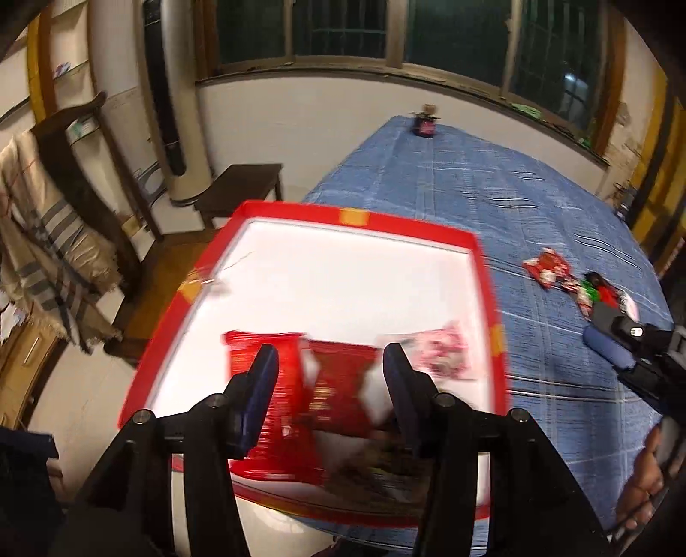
**Question:** For this image, determine the depth of pixel [264, 214].
**Answer:** Around 28.8 cm

**Question:** Between pixel [428, 298] and pixel [233, 202], how much farther out is the latter?
**Answer:** Around 62.4 cm

**Question:** quick q: pixel [532, 309] farther from cam than pixel [422, 103]?
**Answer:** No

